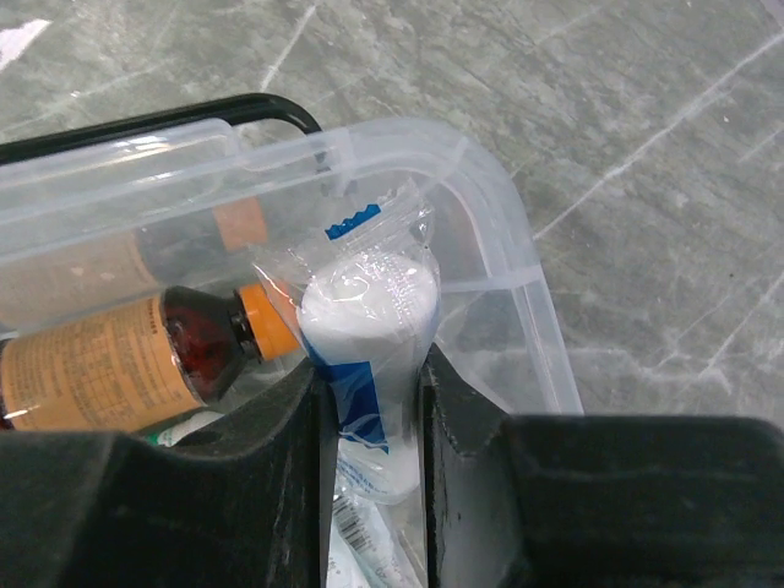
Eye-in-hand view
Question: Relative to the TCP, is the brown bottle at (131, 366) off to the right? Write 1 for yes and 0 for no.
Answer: 0

